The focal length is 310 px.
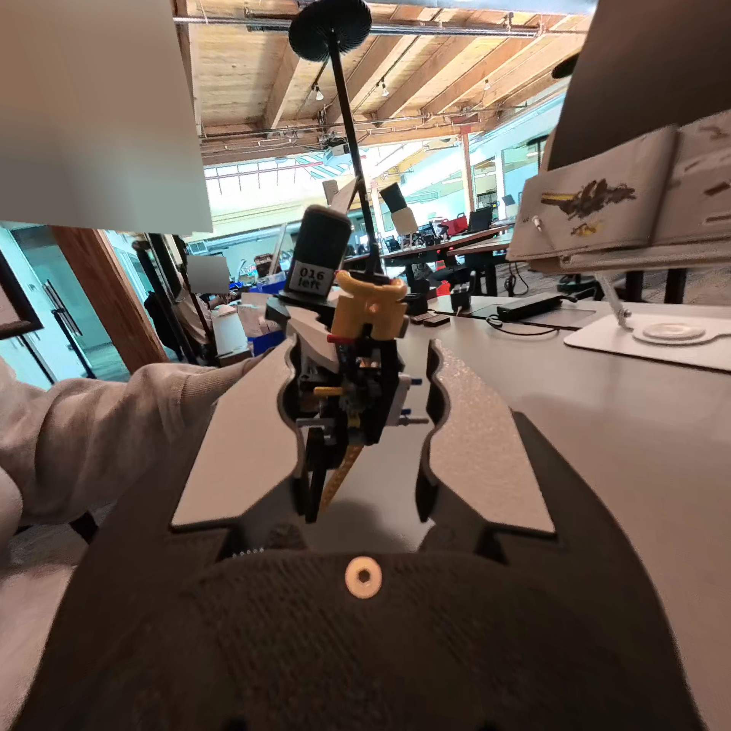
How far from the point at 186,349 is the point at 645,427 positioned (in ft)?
3.436

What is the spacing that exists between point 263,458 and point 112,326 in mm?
2070

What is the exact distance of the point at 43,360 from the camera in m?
4.169

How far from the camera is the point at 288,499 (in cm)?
7.1

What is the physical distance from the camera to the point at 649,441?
280 millimetres

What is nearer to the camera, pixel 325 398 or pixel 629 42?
pixel 325 398

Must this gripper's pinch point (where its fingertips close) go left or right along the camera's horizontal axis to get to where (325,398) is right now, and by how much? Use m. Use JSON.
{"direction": "left", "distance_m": 0.024}

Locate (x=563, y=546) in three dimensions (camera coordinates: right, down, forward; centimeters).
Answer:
(3.7, 3.4, 5.8)

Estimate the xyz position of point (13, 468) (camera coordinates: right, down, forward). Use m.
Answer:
(-0.303, 0.088, 0.264)

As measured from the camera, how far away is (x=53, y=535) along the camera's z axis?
1.691ft

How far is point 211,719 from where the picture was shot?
3.7 cm

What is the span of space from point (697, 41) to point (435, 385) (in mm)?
549

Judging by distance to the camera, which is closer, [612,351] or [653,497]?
[653,497]

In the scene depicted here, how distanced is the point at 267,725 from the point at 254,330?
746mm

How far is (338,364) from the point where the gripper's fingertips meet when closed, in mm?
31

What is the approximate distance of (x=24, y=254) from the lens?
4316 mm

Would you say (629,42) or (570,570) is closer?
(570,570)

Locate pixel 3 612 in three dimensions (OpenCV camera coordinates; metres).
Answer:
(-0.252, 0.172, 0.213)

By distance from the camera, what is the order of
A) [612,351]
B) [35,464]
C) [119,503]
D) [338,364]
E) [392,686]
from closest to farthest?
1. [392,686]
2. [119,503]
3. [338,364]
4. [35,464]
5. [612,351]

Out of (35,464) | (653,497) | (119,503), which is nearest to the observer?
(119,503)

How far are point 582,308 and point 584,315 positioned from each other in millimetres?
46

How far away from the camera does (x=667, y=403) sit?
0.320 m

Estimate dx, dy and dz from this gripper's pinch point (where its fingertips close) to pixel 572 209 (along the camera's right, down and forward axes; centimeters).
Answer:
(28.6, -20.1, 27.0)

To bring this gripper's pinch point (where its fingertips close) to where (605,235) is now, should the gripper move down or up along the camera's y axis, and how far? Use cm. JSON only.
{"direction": "up", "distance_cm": 14.8}

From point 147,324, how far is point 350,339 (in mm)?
2053

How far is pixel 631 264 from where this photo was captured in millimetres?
374

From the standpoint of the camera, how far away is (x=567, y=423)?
0.328 meters
